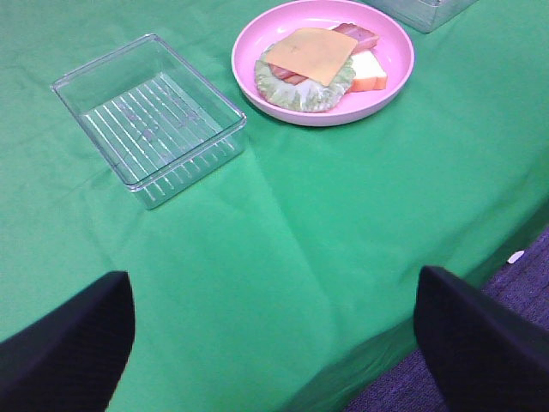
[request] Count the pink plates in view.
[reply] There is one pink plate.
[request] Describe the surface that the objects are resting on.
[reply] A green cloth-like surface
[request] Depth estimate for the tray at <150, 120>, please. (in cm) Digits only.
[reply] 48.7
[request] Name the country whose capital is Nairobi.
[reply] Kenya
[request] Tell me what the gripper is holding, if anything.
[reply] Nothing
[request] Which way is the tray at <150, 120> from the fingertips, left or right, and how far (cm)? Digits only. Positive means right.
[reply] -13.5
